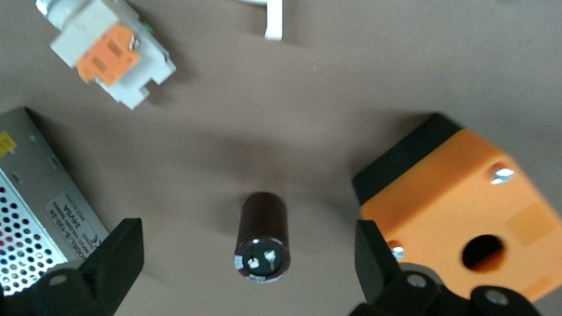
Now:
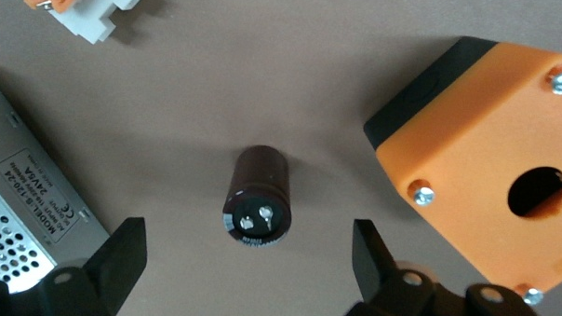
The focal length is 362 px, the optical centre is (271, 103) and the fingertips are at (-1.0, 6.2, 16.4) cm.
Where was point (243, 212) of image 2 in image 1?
[251, 255]
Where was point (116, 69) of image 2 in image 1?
[146, 124]
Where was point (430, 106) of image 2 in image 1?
[406, 176]
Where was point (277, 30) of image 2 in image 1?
[285, 99]
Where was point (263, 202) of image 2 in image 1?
[268, 247]
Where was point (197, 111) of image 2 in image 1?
[212, 161]
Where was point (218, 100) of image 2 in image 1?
[230, 153]
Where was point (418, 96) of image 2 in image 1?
[397, 162]
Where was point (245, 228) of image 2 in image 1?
[251, 267]
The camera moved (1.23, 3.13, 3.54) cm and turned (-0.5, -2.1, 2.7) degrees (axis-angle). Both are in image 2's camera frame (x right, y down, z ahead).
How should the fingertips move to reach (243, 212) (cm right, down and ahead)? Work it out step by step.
In image 1: (251, 255)
Lens distortion: small
Corrected for the turn = (251, 255) rotated by (0.5, 2.1, -2.7) degrees = (271, 252)
Parallax in y = 252 - 212 = 40 px
Pixels from centre = 252 - 103 = 149 px
Depth = (focal length × move down - pixels from centre × move ahead) / parallax = (362 × 3.13 - 149 × 3.54) / 40 = (1133.06 - 527.46) / 40 = 605.6 / 40 = 15.1 cm
Right of the camera = (x - centre x) × depth / focal length = (243 - 271) × 15.1 / 362 = -1.2 cm
Down from the camera = (y - centre y) × depth / focal length = (212 - 103) × 15.1 / 362 = 4.5 cm
Offset = (right, down, depth) - fingertips = (-1.2, 4.5, 15.1) - (-1.0, 6.2, 16.4) = (-0.2, -1.7, -1.3) cm
Between the fingers? maybe
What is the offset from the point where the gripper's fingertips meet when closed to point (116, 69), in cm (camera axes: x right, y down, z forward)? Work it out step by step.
In image 1: (146, 124)
Lens distortion: small
Corrected for the turn = (146, 124) rotated by (0.5, 2.1, -2.7) degrees = (162, 126)
Parallax in y = 126 - 69 = 57 px
Pixels from centre = 126 - 103 = 23 px
Depth = (focal length × move down - pixels from centre × move ahead) / parallax = (362 × 3.13 - 23 × 3.54) / 57 = (1133.06 - 81.42) / 57 = 1051.64 / 57 = 18.4 cm
Right of the camera = (x - centre x) × depth / focal length = (116 - 271) × 18.4 / 362 = -7.9 cm
Down from the camera = (y - centre y) × depth / focal length = (69 - 103) × 18.4 / 362 = -1.7 cm
Offset = (right, down, depth) - fingertips = (-7.9, -1.7, 18.4) - (-1.0, 6.2, 16.4) = (-6.9, -7.9, 2.0) cm
Between the fingers? no
